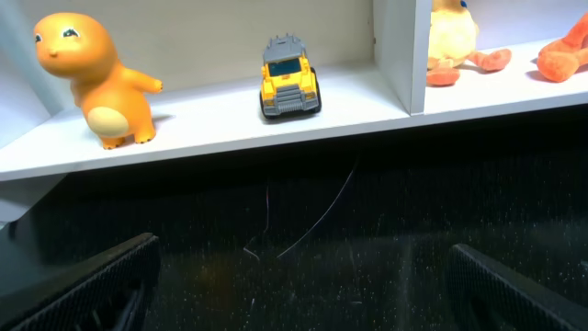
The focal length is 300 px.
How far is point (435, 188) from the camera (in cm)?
32.6
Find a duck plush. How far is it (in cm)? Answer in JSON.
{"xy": [455, 37], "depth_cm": 32.2}
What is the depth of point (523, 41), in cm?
37.8
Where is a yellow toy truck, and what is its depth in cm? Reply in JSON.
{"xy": [289, 78], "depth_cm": 30.5}
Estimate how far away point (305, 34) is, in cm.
42.1
